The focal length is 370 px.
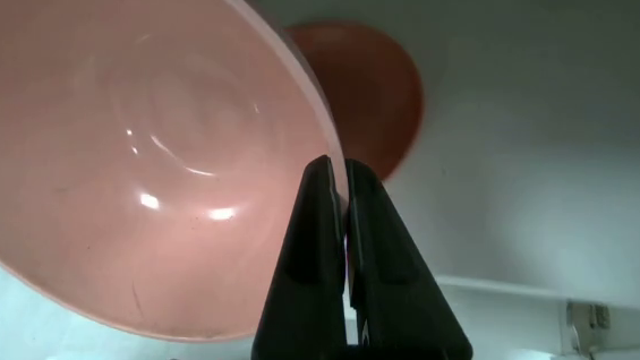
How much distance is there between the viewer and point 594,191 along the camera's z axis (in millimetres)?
215

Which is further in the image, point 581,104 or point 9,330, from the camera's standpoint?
point 9,330

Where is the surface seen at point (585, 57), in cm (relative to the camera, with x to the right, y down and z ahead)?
(18.8, -8.8, 26.9)

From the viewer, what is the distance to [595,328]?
325 millimetres

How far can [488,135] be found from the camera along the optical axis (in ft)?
0.831

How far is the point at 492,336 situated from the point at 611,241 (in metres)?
0.291

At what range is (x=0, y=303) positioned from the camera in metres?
0.827

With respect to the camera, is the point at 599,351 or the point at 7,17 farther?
the point at 599,351

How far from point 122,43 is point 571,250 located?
0.239m

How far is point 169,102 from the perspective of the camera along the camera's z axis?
0.160 m

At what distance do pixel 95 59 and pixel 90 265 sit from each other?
0.091m

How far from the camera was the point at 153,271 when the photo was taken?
172 millimetres

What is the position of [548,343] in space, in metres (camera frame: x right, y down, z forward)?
(0.258, 0.185, 0.425)

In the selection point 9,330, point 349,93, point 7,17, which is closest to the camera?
point 7,17

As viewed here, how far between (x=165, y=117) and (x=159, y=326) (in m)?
0.093

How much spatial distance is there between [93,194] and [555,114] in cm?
27.9

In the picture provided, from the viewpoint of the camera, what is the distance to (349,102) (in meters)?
0.285

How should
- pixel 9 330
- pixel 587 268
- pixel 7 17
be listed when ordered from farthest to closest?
pixel 9 330 > pixel 587 268 > pixel 7 17

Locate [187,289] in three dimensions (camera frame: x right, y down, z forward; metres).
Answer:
(-0.061, 0.050, 0.167)

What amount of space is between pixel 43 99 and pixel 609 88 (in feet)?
1.068

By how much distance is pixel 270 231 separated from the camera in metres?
0.160

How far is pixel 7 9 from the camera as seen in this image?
0.421ft
